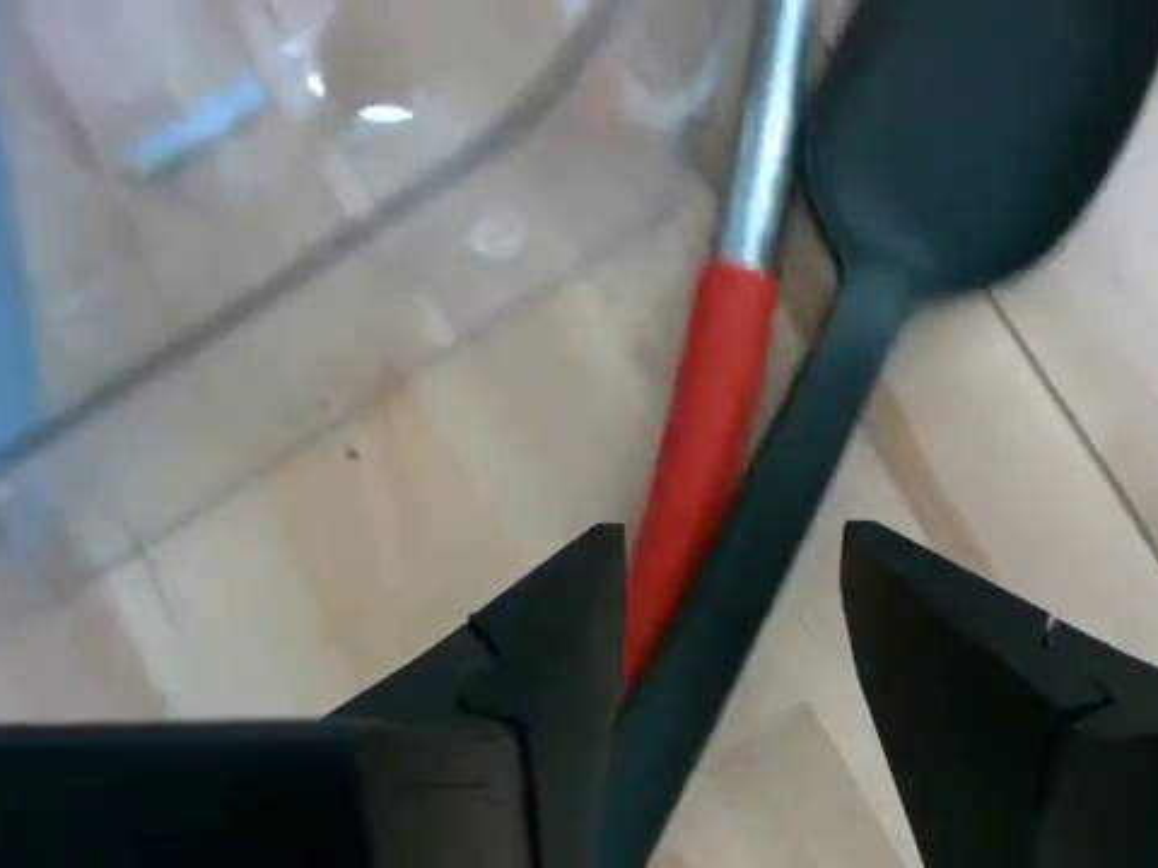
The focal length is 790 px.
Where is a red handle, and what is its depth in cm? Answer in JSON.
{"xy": [703, 413], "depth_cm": 17.4}
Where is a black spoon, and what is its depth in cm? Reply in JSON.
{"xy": [971, 109], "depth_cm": 18.3}
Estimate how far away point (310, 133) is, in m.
0.199
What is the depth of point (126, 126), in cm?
20.1
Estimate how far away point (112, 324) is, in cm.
19.5
